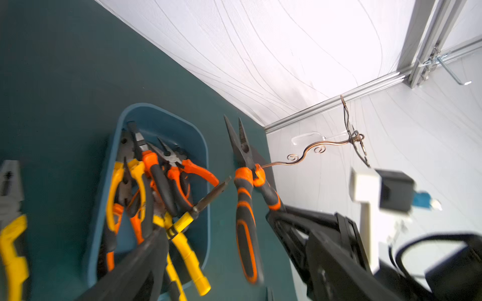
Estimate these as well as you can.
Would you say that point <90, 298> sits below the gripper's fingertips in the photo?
Yes.
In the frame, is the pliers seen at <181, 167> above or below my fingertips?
Above.
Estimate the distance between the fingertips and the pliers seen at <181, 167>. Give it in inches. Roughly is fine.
Roughly 9 in.
